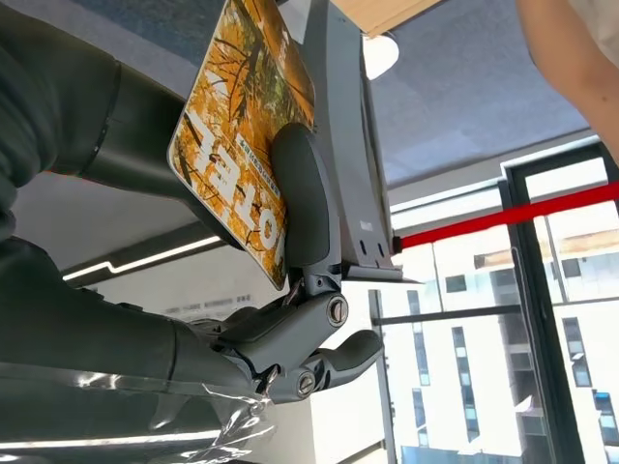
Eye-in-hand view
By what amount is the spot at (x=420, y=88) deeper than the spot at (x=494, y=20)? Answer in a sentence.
That's about 0.44 meters.
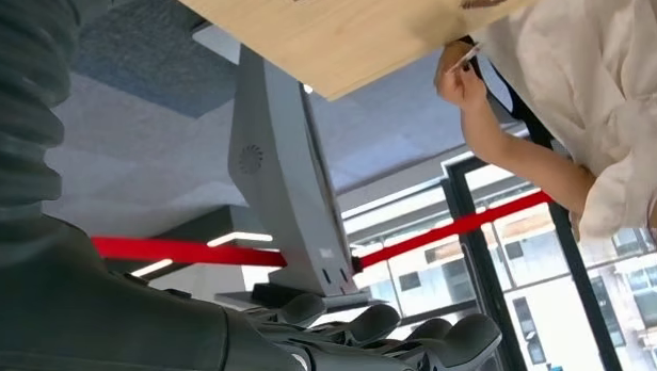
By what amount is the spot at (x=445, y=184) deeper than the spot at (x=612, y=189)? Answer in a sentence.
That's about 3.01 meters.
